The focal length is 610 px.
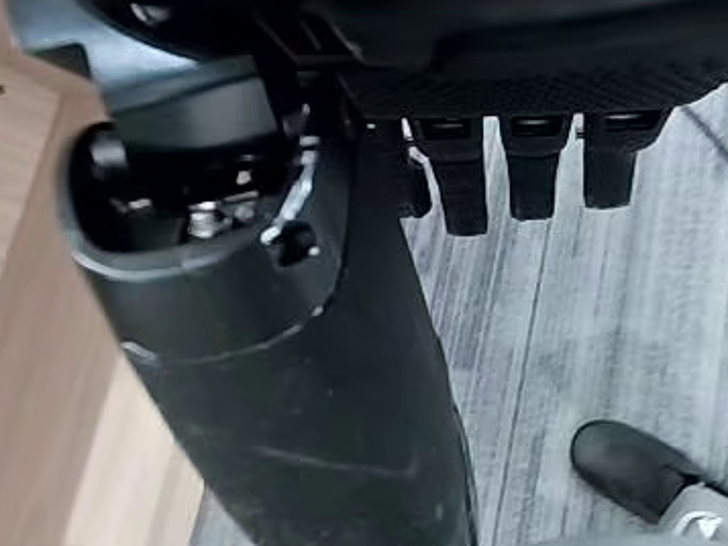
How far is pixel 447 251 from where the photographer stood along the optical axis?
67.1cm

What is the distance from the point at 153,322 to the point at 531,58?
5.0 cm

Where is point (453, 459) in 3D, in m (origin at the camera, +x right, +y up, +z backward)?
(0.015, -0.031, -0.103)

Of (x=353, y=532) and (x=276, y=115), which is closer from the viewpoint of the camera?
(x=276, y=115)

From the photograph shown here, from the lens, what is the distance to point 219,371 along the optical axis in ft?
0.26

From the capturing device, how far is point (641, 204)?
0.58m

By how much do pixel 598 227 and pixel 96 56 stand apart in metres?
0.59

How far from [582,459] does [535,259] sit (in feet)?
0.66

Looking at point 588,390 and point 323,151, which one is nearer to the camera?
point 323,151

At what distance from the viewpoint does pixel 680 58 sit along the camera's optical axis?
0.06 metres

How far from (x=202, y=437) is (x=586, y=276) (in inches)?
22.06

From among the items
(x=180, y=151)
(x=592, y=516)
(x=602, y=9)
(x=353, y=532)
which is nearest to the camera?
(x=602, y=9)

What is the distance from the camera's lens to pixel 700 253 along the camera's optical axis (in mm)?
546

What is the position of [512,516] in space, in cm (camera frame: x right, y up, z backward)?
(14.1, -23.2, -57.4)

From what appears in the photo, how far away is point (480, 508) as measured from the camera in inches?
23.29

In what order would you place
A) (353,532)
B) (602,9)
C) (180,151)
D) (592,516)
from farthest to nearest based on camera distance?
(592,516)
(353,532)
(180,151)
(602,9)

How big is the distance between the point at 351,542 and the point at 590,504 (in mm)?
518

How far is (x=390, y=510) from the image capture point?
0.10 m

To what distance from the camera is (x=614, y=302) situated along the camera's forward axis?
1.877 ft

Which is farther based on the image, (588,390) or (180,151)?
(588,390)

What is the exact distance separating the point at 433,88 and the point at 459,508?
75 millimetres

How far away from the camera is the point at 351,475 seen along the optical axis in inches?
3.57

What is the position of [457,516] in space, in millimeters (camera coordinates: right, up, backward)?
(17, -43, -108)
